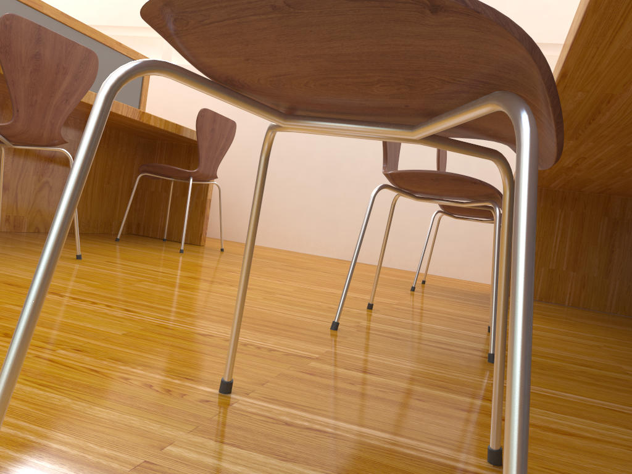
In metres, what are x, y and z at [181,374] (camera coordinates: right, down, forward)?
(-0.20, 0.20, 0.81)

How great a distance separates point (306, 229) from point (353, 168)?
52cm

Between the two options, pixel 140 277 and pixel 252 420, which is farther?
pixel 140 277

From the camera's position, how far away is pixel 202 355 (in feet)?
3.02

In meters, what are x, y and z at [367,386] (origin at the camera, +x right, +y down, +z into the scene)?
(0.08, 0.24, 0.89)

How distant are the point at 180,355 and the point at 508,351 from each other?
0.71 meters

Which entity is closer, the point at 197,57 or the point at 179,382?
the point at 197,57

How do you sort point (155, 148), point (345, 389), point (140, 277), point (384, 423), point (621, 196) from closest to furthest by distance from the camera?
point (384, 423)
point (345, 389)
point (140, 277)
point (621, 196)
point (155, 148)

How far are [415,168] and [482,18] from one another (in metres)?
3.23

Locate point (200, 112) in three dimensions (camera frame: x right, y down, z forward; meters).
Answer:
(-0.54, -0.58, 2.53)

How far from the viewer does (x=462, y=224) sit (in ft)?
11.1

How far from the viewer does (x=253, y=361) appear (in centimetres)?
93

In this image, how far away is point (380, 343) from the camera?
1.22 metres

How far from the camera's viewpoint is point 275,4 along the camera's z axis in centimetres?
33

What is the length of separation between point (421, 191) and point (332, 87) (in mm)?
959

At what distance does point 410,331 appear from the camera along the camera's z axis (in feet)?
4.65

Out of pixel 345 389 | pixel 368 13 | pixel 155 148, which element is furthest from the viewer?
pixel 155 148

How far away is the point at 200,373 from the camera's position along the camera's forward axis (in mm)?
829

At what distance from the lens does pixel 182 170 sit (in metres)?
2.59

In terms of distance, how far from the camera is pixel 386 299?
1975 mm

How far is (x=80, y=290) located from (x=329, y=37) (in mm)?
1171

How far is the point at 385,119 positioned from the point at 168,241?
2753mm
